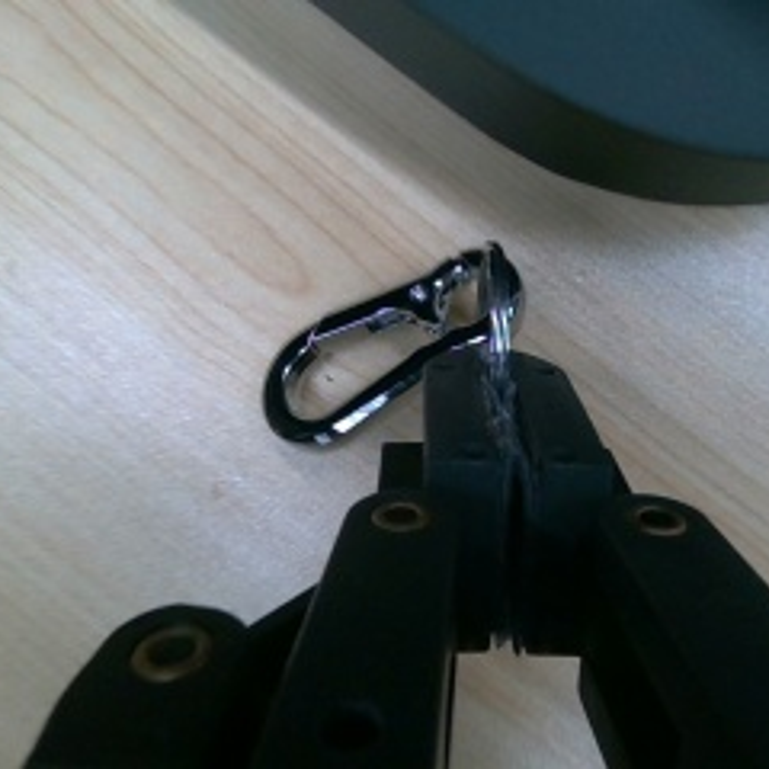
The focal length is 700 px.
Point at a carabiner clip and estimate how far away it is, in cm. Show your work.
Pixel: (414, 305)
Endpoints: (266, 409), (520, 286)
Span in pixels = sqrt((520 - 266)**2 + (409 - 286)**2) = 282 px
Real span ~ 5.1 cm
Distance = focal length * real span / span in pixels = 700 * 5.1 / 282 = 12.7 cm
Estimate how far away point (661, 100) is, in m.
0.125
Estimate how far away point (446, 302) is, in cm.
12.6
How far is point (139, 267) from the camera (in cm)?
12.7
